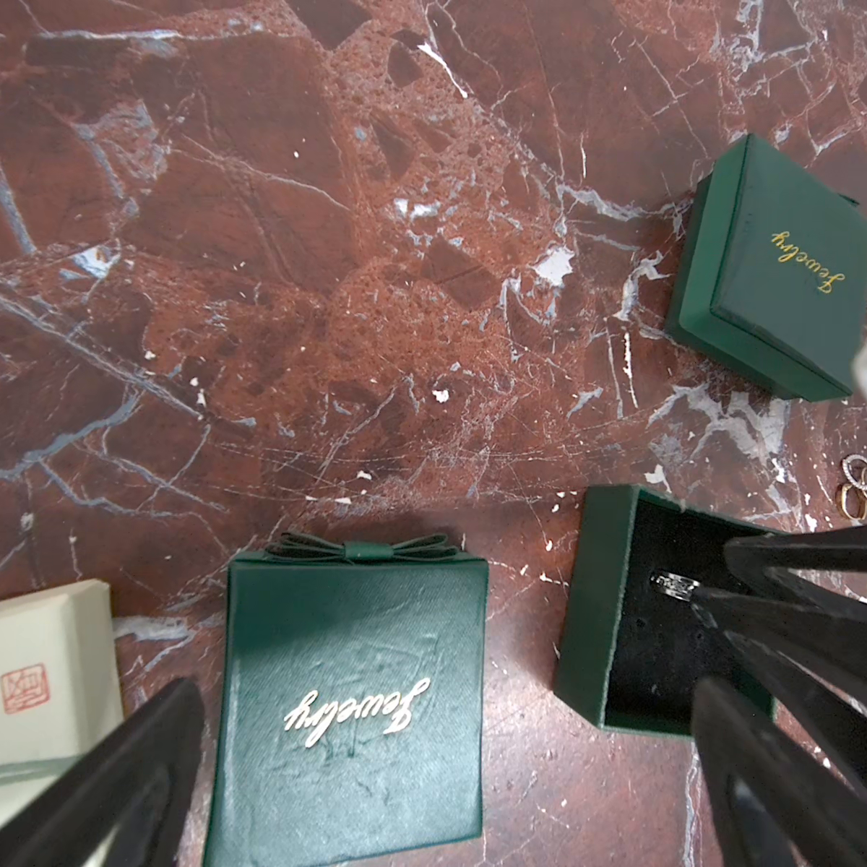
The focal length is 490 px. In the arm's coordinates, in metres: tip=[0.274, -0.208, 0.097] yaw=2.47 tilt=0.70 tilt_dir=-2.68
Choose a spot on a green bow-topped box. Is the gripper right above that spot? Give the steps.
Green bow-topped box: pixel (351, 720)
Spot straight below the gripper: (383, 631)
Error right in the picture ≈ -0.009 m
Error up in the picture ≈ -0.024 m
Picture right, in the arm's axes = (cos(yaw), sin(yaw)) = (cos(2.47), sin(2.47)) = (-0.783, 0.622)
Picture up, in the arm's axes = (-sin(yaw), cos(yaw)) = (-0.622, -0.783)
Move = error right × picture right + error up × picture up = -0.009 × (-0.783, 0.622) + (-0.024) × (-0.622, -0.783) = (0.022, 0.013) m
Target = tip + move = (0.274, -0.208) + (0.022, 0.013) = (0.296, -0.195) m
Length of the move = √(0.022² + 0.013²) = 0.026 m
Lined up (within 0.02 m)? 0.026 ≥ 0.02, so no
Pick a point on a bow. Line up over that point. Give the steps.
Bow: pixel (298, 546)
Spot straight below the gripper: (383, 631)
Error right in the picture ≈ -0.026 m
Error up in the picture ≈ 0.025 m
Picture right, in the arm's axes = (cos(yaw), sin(yaw)) = (cos(2.47), sin(2.47)) = (-0.783, 0.622)
Picture up, in the arm's axes = (-sin(yaw), cos(yaw)) = (-0.622, -0.783)
Move = error right × picture right + error up × picture up = -0.026 × (-0.783, 0.622) + 0.025 × (-0.622, -0.783) = (0.005, -0.036) m
Target = tip + move = (0.274, -0.208) + (0.005, -0.036) = (0.279, -0.244) m
Length of the move = √(0.005² + (-0.036)²) = 0.036 m
Lined up before moving (within 0.02 m)? 0.036 ≥ 0.02, so no
